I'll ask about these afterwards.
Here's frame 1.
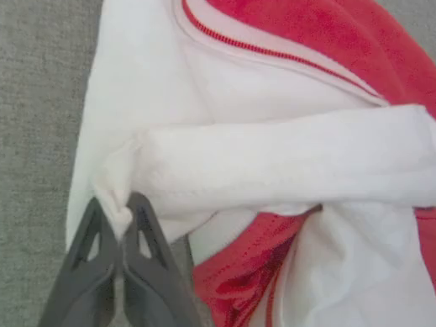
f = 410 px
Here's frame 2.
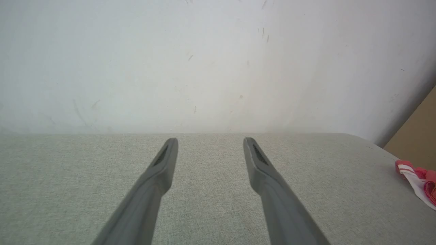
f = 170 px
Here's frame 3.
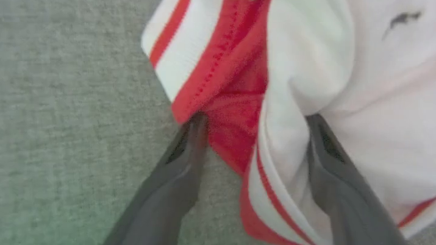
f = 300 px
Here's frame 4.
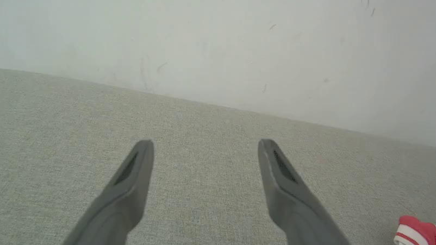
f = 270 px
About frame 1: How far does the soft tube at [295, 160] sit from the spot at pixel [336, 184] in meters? 0.014 m
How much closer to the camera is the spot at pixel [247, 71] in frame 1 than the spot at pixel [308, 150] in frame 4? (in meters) 0.214 m
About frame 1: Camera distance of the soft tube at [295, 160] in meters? 0.129 m
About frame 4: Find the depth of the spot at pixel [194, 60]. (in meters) 0.557 m
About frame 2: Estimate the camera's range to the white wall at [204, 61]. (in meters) 0.396 m
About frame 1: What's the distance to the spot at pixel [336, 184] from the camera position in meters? 0.131 m
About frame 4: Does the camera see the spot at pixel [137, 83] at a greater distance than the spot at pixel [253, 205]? yes
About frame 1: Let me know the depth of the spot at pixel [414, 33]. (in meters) 0.278 m
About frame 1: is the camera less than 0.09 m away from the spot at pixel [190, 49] no
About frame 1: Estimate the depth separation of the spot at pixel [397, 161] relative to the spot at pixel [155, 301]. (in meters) 0.069 m
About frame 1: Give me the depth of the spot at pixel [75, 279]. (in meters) 0.072 m
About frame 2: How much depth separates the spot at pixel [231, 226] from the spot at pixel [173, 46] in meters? 0.192 m
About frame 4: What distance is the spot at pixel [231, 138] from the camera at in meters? 0.361 m
